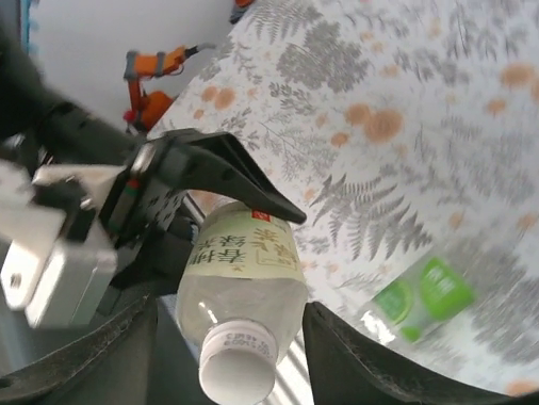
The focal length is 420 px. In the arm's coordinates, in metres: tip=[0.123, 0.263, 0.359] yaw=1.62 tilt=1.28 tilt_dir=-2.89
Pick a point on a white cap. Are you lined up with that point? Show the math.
White cap: pixel (238, 359)
Going straight down, the gripper lands at: (266, 320)
Gap right in the picture ≈ -0.004 m
Gap up in the picture ≈ -0.017 m
Picture right, in the arm's axes = (cos(yaw), sin(yaw)) = (cos(1.62), sin(1.62)) = (-0.049, 0.999)
Picture up, in the arm's axes = (-sin(yaw), cos(yaw)) = (-0.999, -0.049)
Move = gap right × picture right + gap up × picture up = -0.004 × (-0.049, 0.999) + (-0.017) × (-0.999, -0.049) = (0.017, -0.003) m
New position = tip + move = (0.123, 0.263) + (0.017, -0.003) = (0.140, 0.260) m
Distance to move = √(0.017² + (-0.003)²) = 0.017 m
Lined up (within 0.02 m)? 0.017 < 0.02, so yes
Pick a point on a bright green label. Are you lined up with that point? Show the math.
Bright green label: pixel (429, 293)
Going straight down, the gripper lands at: (266, 320)
Gap right in the picture ≈ 0.024 m
Gap up in the picture ≈ 0.066 m
Picture right, in the arm's axes = (cos(yaw), sin(yaw)) = (cos(1.62), sin(1.62)) = (-0.049, 0.999)
Picture up, in the arm's axes = (-sin(yaw), cos(yaw)) = (-0.999, -0.049)
Move = gap right × picture right + gap up × picture up = 0.024 × (-0.049, 0.999) + 0.066 × (-0.999, -0.049) = (-0.067, 0.021) m
New position = tip + move = (0.123, 0.263) + (-0.067, 0.021) = (0.056, 0.284) m
Distance to move = √((-0.067)² + 0.021²) = 0.070 m
Lined up (within 0.02 m)? 0.070 ≥ 0.02, so no
